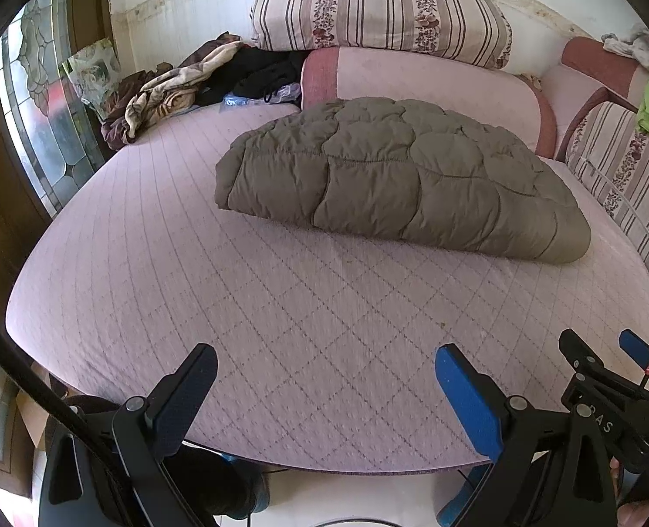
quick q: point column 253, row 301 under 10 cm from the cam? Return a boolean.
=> False
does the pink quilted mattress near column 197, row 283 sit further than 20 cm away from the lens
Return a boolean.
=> True
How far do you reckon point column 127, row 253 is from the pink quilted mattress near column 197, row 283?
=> The distance from point column 127, row 253 to the pink quilted mattress near column 197, row 283 is 14.3 cm.
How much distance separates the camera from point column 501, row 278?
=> The depth of point column 501, row 278 is 28.2 cm.
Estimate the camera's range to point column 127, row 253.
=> Measured from the camera, point column 127, row 253 is 29.9 cm away.
